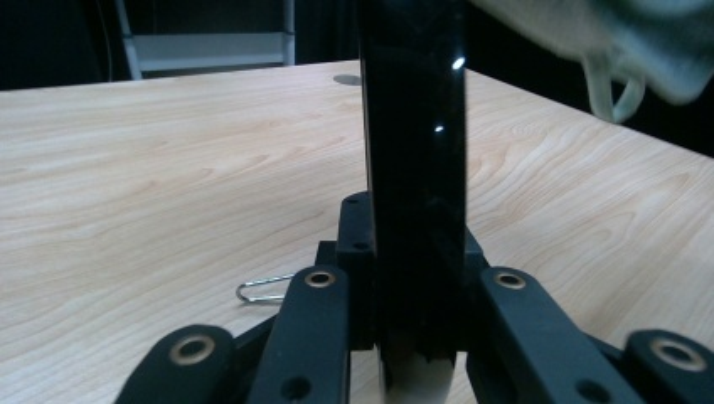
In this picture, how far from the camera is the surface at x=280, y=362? around 5.3 centimetres
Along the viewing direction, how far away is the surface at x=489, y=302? around 6.8 centimetres
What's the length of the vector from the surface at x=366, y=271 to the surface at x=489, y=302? around 2.7 centimetres
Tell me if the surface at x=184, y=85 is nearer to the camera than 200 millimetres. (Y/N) N
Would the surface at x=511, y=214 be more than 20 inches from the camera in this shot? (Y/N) N
